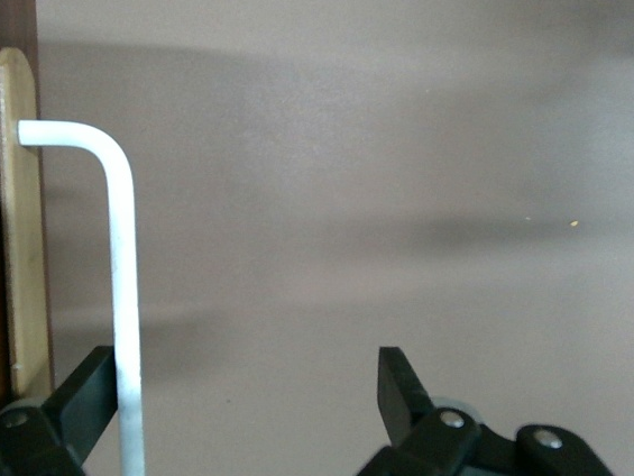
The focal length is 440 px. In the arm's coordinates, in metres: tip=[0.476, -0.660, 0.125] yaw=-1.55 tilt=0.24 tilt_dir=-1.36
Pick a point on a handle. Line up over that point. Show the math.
Handle: pixel (123, 274)
Spot straight below the gripper: (217, 296)
Offset right in the picture ≈ -0.040 m
Offset up in the picture ≈ 0.047 m
Picture right, in the arm's axes = (cos(yaw), sin(yaw)) = (cos(-1.55), sin(-1.55)) = (0.021, -1.000)
Picture up, in the arm's axes = (-sin(yaw), cos(yaw)) = (1.000, 0.021)
Move = offset right * picture right + offset up * picture up = -0.040 * (0.021, -1.000) + 0.047 * (1.000, 0.021) = (0.046, 0.041) m
Target = tip + move = (0.476, -0.660) + (0.046, 0.041) = (0.522, -0.619) m
Distance to move = sqrt(0.046^2 + 0.041^2) = 0.062 m
Lined up already (within 0.02 m)? 0.062 >= 0.02, so no
